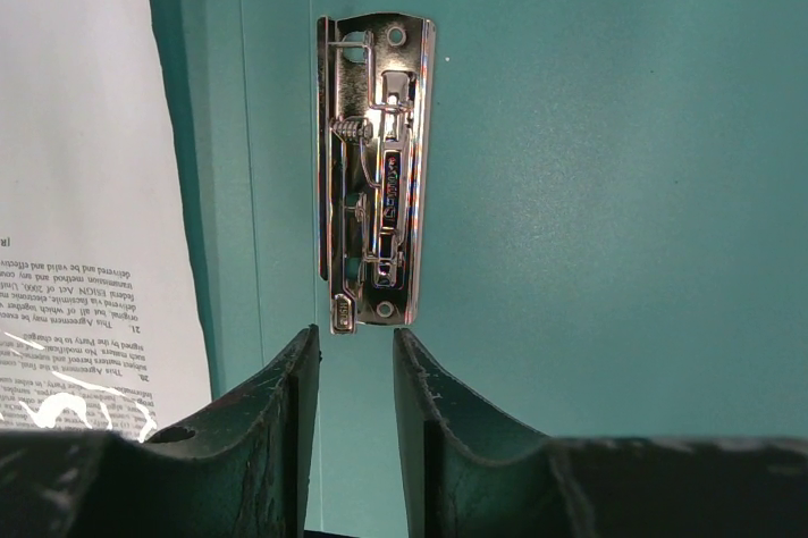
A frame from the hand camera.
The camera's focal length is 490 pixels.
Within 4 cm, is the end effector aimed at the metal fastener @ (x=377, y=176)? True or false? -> true
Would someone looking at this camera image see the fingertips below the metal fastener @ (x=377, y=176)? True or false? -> True.
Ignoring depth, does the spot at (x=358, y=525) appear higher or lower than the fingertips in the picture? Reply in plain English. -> The spot at (x=358, y=525) is lower in the picture.
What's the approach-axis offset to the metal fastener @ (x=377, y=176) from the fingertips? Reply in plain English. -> Estimated 4 cm.
